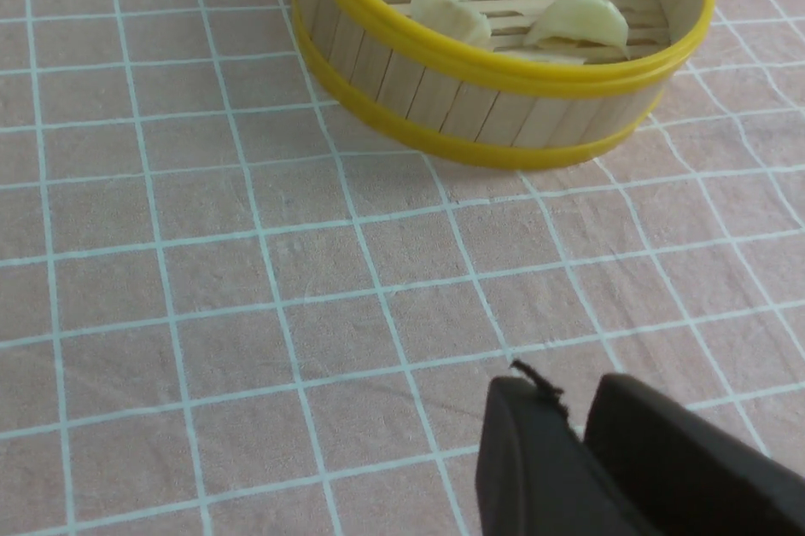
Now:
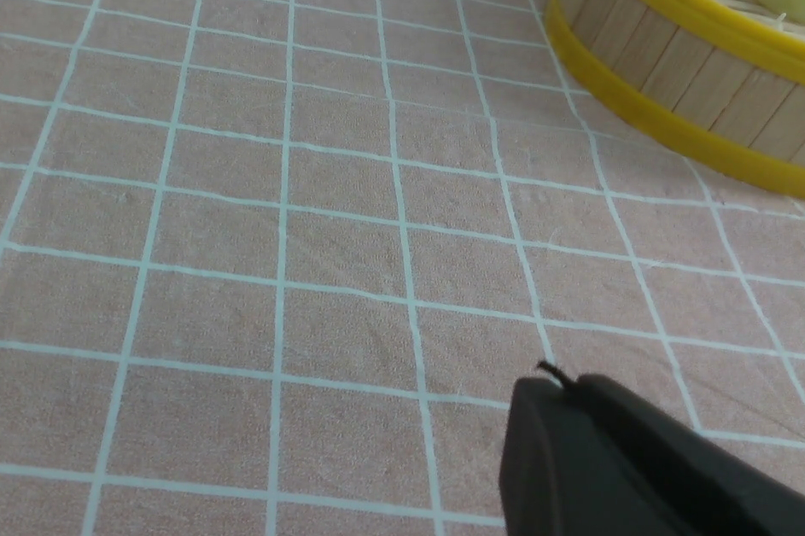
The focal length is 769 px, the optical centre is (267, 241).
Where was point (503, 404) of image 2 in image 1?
[272, 484]
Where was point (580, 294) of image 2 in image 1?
[333, 344]
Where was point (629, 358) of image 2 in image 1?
[376, 399]
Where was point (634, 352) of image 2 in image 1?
[380, 390]
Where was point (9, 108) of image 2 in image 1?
out of view
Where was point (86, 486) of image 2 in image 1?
out of view
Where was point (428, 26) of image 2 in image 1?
[178, 59]
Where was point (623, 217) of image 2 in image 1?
[370, 242]
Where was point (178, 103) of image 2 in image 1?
out of view
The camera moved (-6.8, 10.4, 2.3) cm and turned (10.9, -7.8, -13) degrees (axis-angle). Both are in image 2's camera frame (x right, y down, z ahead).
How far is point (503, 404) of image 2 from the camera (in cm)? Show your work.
Match in image 1: (272, 484)
Lens distortion: small
Without the rotation = (272, 484) rotated by (-10.9, 7.8, 13) degrees = (304, 665)
Disparity in y = 665 - 404 = 261 px
Pixels from centre = 665 - 241 = 424 px
Depth = (focal length · move down - pixels from centre · move ahead) / disparity = (769 · 10.4 - 424 · 2.3) / 261 = (7997.6 - 975.2) / 261 = 7022.4 / 261 = 26.9 cm
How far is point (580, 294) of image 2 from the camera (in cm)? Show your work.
Match in image 1: (333, 344)
Lens distortion: small
Without the rotation = (333, 344) rotated by (-10.9, 7.8, 13) degrees = (401, 527)
Disparity in y = 527 - 294 = 233 px
Pixels from centre = 527 - 241 = 286 px
Depth = (focal length · move down - pixels from centre · move ahead) / disparity = (769 · 10.4 - 286 · 2.3) / 233 = (7997.6 - 657.8) / 233 = 7339.8 / 233 = 31.5 cm
